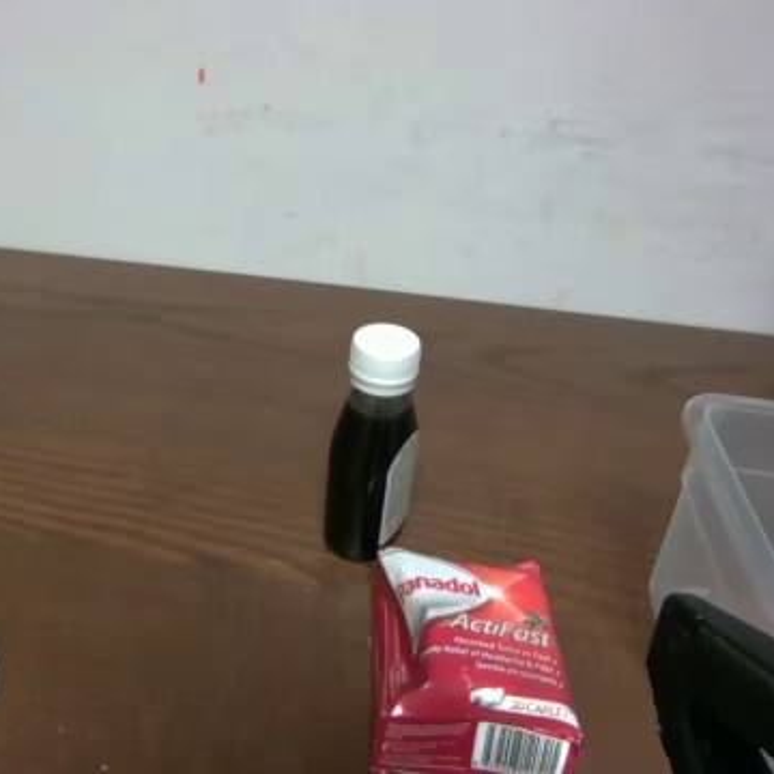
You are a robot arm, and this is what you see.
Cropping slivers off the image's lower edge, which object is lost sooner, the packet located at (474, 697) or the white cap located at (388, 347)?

the packet

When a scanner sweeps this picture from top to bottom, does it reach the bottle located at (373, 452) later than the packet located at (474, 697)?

no

